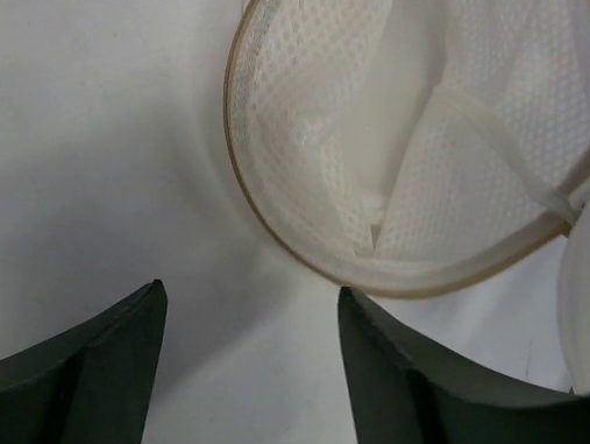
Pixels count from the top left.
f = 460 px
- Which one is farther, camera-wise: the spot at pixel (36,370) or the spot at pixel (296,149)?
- The spot at pixel (296,149)
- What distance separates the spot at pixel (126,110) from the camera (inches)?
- About 6.3 inches
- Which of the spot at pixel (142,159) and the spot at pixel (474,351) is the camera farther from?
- The spot at pixel (474,351)
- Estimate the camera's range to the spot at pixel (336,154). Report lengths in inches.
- About 8.5 inches
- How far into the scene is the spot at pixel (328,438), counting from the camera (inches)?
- About 8.5 inches
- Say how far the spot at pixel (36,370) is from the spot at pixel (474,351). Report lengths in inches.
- About 11.3 inches
